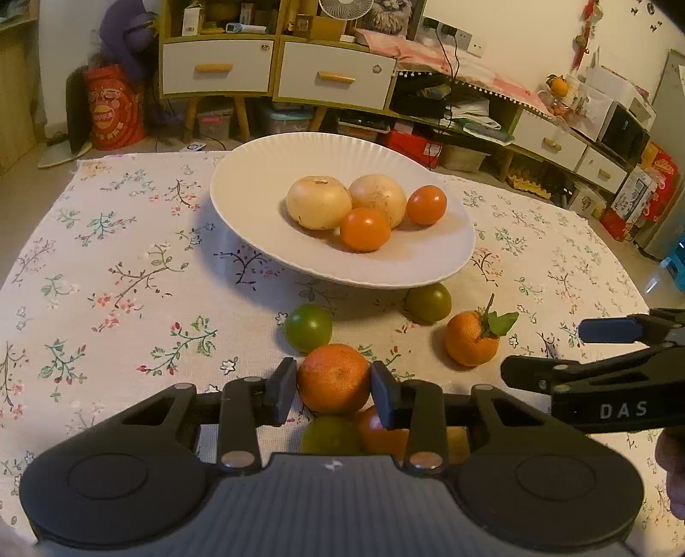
Q: nearer the camera? the white plate at 265,171 or the large orange at 333,377
A: large orange
Q: what is distance of the leaf at 503,324 to the camera
[centimeters] Number only.
A: 18.4
Q: Estimate how far from the lens the green fruit at 308,327 is. [centimeters] Number only.
A: 17.5
Q: Say which is more distant from the camera: the spot at 494,314 or the spot at 197,57.
A: spot at 197,57
Q: From the camera, how far is the spot at 257,201, in centimeters? Number only.
A: 23.3
Q: How far does the spot at 519,226 lie from the point of view of this shot, in centimeters? Number only.
A: 33.7
Q: Camera-to-spot at 579,139 range, in centimeters? Number only.
A: 100.3
